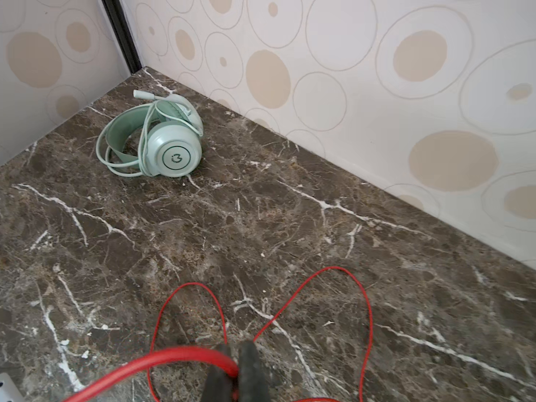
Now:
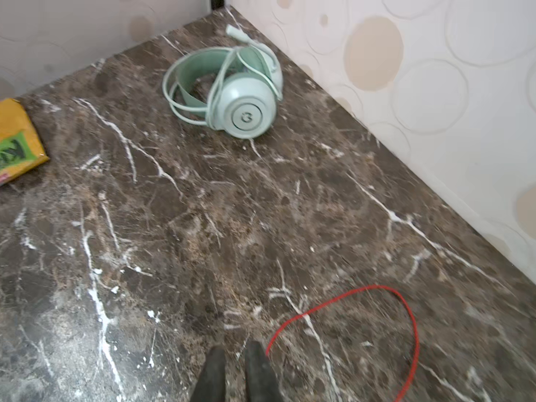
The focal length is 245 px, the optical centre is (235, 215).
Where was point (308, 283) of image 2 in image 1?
[266, 286]
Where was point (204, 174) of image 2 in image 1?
[151, 218]
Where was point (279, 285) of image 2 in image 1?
[240, 297]
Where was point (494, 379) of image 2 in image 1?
[439, 316]
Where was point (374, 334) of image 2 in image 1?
[332, 312]
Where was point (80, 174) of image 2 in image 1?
[31, 254]
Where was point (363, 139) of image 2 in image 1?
[284, 148]
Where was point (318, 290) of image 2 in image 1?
[276, 289]
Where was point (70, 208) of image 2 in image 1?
[26, 290]
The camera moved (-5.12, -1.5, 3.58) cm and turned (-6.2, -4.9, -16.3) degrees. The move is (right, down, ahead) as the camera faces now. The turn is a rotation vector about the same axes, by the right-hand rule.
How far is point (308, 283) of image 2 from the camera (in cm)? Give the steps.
In image 1: (266, 286)
Lens distortion: small
With the camera's turn undone = (266, 286) rotated by (6.2, 4.9, 16.3) degrees = (269, 268)
Disparity in x = 269 - 308 = -39 px
Pixels from centre = 269 - 235 = 34 px
Depth = (focal length · move right - pixels from centre · move ahead) / disparity = (245 · (-5.12) - 34 · 3.58) / (-39) = (-1254.4 - 121.72) / (-39) = -1376.12 / (-39) = 35.3 cm
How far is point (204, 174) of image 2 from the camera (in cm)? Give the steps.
In image 1: (151, 218)
Lens distortion: small
With the camera's turn undone = (151, 218) rotated by (6.2, 4.9, 16.3) degrees = (179, 172)
Disparity in x = 179 - 204 = -25 px
Pixels from centre = 179 - 235 = -56 px
Depth = (focal length · move right - pixels from centre · move ahead) / disparity = (245 · (-5.12) - (-56) · 3.58) / (-25) = (-1254.4 - (-200.48)) / (-25) = -1053.92 / (-25) = 42.2 cm
